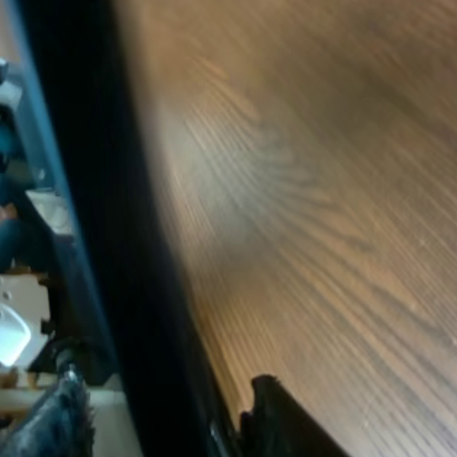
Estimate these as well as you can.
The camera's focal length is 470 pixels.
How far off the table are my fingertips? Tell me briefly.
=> The drop is 233 mm.
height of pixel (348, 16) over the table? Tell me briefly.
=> Its height is 0 mm.
